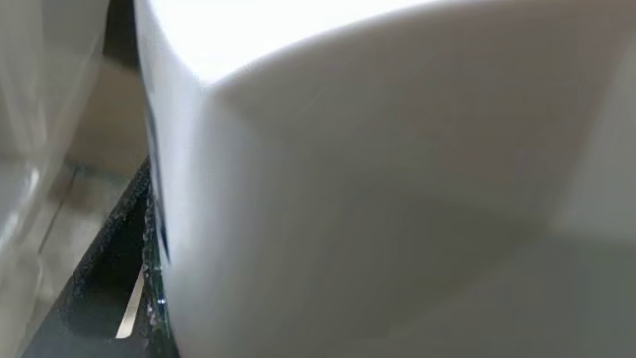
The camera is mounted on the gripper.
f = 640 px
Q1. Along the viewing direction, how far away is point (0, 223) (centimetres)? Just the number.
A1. 36.2

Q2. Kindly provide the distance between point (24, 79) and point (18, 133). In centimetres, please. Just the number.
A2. 4.6

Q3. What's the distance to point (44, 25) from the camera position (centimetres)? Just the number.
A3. 31.7

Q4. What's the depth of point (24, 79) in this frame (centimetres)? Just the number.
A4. 32.0

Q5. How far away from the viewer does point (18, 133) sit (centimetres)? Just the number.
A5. 35.2

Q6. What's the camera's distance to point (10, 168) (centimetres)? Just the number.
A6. 37.6

